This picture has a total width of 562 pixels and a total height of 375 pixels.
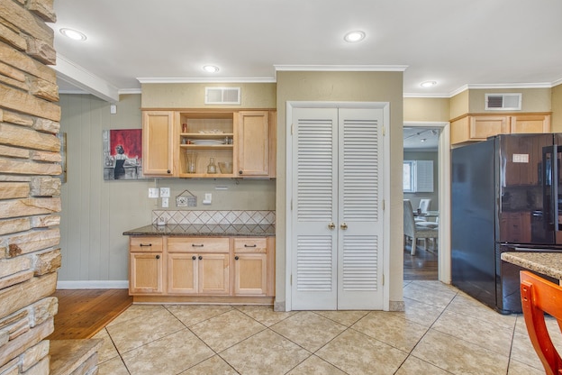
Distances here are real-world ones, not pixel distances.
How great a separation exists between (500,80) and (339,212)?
2.48 meters

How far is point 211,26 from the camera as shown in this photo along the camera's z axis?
6.25ft

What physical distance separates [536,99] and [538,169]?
1158 mm

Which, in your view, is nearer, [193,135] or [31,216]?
[31,216]

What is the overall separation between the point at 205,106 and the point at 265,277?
2037mm

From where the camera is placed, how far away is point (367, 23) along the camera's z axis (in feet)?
6.03

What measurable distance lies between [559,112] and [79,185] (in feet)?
19.3

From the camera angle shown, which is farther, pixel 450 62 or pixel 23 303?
pixel 450 62

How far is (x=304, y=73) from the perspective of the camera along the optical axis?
2.51 meters

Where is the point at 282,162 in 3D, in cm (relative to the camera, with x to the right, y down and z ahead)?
(2, -26, 252)

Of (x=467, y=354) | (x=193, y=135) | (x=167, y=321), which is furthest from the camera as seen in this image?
(x=193, y=135)

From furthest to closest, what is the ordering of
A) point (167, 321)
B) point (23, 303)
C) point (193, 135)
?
point (193, 135) → point (167, 321) → point (23, 303)

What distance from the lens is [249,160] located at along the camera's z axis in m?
2.77

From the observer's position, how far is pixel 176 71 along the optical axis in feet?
8.71

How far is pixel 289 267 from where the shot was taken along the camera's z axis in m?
2.52

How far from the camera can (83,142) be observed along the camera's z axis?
3126 millimetres

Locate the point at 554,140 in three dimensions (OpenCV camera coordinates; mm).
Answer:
(2643, -459, 2318)

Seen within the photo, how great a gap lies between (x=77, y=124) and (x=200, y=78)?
5.78ft

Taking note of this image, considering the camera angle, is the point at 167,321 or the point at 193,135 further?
the point at 193,135

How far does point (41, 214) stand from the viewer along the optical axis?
1101mm

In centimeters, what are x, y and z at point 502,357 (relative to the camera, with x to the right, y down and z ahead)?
(169, 129, 184)

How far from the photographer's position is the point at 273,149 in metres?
2.76

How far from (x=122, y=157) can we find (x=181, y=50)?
167cm
